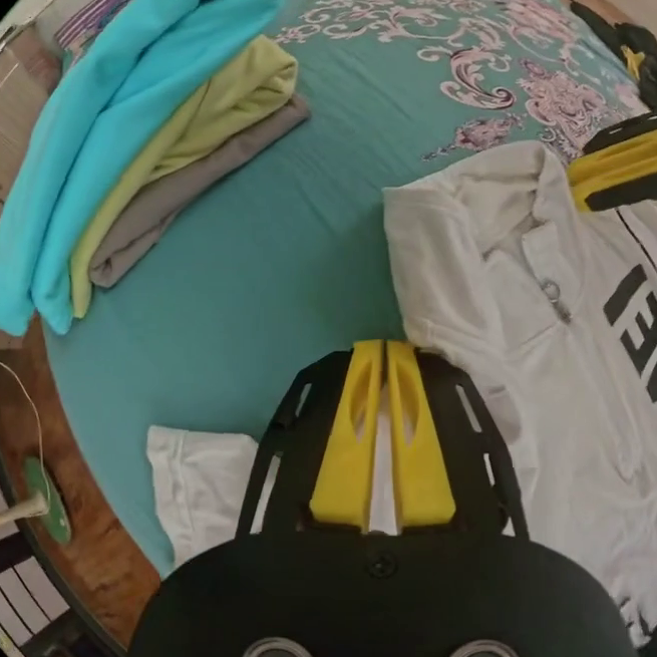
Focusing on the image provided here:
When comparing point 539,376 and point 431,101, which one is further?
point 431,101

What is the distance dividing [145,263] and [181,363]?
0.118 meters

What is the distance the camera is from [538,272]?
19.7cm

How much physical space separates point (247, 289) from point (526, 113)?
385 mm

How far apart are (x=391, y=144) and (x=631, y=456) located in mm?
426

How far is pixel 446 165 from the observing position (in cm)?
23.7

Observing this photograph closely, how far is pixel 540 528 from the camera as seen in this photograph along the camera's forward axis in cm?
16.8

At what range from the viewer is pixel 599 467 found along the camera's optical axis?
0.550ft

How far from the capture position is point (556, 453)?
0.179 meters

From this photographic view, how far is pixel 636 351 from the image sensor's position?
177 millimetres

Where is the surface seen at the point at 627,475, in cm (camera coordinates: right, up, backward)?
(31.3, -15.9, -15.9)

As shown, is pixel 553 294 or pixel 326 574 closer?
pixel 326 574

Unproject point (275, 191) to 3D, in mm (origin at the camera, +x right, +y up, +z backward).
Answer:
(-55, 132, -258)

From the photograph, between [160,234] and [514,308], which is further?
[160,234]

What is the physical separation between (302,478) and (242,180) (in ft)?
0.943

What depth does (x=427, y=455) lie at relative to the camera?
2.71 inches

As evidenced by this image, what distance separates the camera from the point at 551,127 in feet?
0.745

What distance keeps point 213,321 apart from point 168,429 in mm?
106

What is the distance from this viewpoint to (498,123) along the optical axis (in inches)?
9.35

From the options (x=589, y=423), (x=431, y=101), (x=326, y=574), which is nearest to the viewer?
(x=326, y=574)

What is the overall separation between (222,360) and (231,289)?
0.205 feet

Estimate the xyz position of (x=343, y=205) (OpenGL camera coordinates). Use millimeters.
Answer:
(10, 112, -245)

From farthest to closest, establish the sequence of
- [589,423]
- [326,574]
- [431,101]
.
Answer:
1. [431,101]
2. [589,423]
3. [326,574]
